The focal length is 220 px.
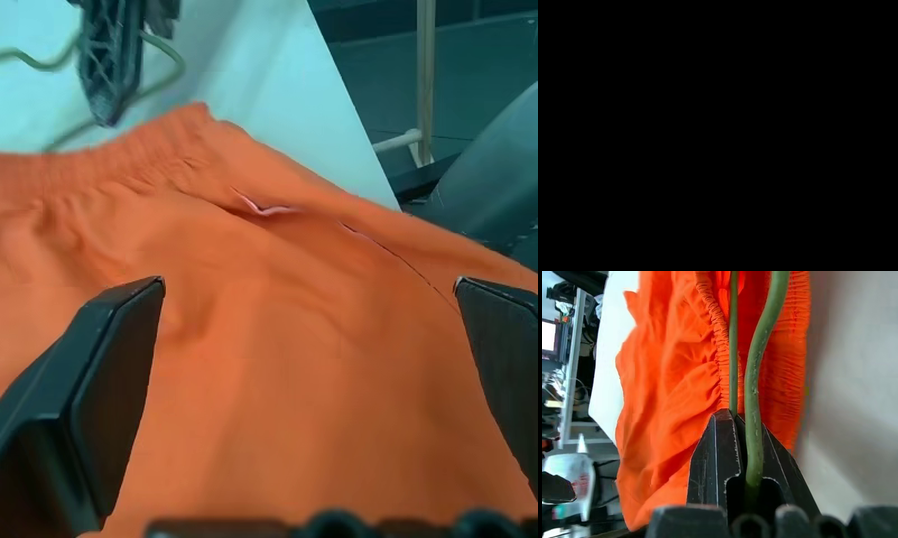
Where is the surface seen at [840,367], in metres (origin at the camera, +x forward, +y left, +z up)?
(0.120, -0.068, 0.020)

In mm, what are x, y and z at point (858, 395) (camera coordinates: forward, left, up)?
(114, -74, 4)

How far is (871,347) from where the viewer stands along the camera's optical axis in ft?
0.362

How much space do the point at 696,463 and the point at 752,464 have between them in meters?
0.017

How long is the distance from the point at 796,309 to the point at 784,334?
1.6 centimetres

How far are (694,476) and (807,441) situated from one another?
9.1 cm

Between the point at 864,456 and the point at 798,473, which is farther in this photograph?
the point at 864,456

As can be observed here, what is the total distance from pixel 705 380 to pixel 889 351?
92mm

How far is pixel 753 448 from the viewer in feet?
0.204

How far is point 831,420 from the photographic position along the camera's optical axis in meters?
0.123

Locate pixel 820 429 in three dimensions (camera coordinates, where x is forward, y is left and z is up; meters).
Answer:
(0.126, -0.059, -0.014)

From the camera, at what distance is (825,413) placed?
0.124 meters

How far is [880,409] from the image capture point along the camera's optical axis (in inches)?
4.20

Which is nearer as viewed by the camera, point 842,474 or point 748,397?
point 748,397

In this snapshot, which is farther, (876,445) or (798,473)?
(876,445)

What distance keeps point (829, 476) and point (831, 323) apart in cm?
8.6

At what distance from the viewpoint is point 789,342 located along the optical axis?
118mm

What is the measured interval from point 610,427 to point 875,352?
1.607ft

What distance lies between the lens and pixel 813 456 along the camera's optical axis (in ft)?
0.422

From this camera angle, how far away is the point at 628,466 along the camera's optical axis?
0.881 feet

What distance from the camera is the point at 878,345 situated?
10.8cm
